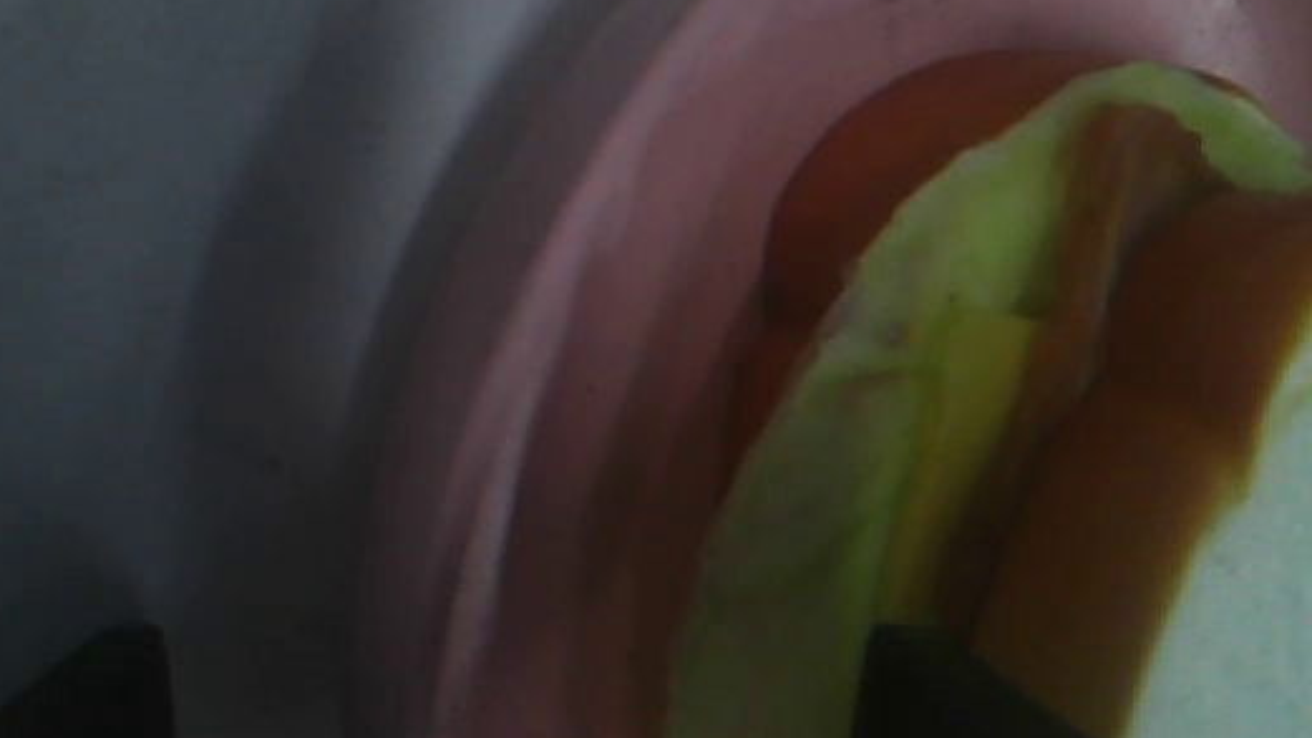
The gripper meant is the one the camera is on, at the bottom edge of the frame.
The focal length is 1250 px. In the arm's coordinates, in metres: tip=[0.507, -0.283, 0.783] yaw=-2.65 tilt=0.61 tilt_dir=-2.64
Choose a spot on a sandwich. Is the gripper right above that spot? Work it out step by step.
Sandwich: pixel (885, 494)
Where the gripper would land: (396, 631)
Offset right in the picture ≈ 0.050 m
Offset up in the picture ≈ 0.012 m
Picture right, in the arm's axes = (cos(yaw), sin(yaw)) = (cos(-2.65), sin(-2.65)) = (-0.882, -0.472)
Picture up, in the arm's axes = (-sin(yaw), cos(yaw)) = (0.472, -0.882)
Move = offset right × picture right + offset up × picture up = 0.050 × (-0.882, -0.472) + 0.012 × (0.472, -0.882) = (-0.038, -0.034) m
New position = tip + move = (0.507, -0.283) + (-0.038, -0.034) = (0.469, -0.317) m
Length of the move = √((-0.038)² + (-0.034)²) = 0.051 m
Lined up (within 0.02 m)? 0.051 ≥ 0.02, so no
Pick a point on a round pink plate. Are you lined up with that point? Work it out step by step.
Round pink plate: pixel (557, 469)
Where the gripper would land: (396, 631)
Offset right in the picture ≈ 0.022 m
Offset up in the picture ≈ 0.013 m
Picture right, in the arm's axes = (cos(yaw), sin(yaw)) = (cos(-2.65), sin(-2.65)) = (-0.882, -0.472)
Picture up, in the arm's axes = (-sin(yaw), cos(yaw)) = (0.472, -0.882)
Move = offset right × picture right + offset up × picture up = 0.022 × (-0.882, -0.472) + 0.013 × (0.472, -0.882) = (-0.013, -0.022) m
New position = tip + move = (0.507, -0.283) + (-0.013, -0.022) = (0.494, -0.305) m
Length of the move = √((-0.013)² + (-0.022)²) = 0.026 m
Lined up (within 0.02 m)? 0.026 ≥ 0.02, so no
